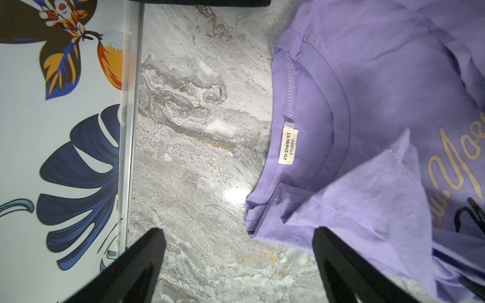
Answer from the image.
Query: Give the vector from the gripper fingertips to the cream sewn-in tag in cm, in the camera frame with x right, y down, z forward.
Result: (5.8, -6.0, 9.7)
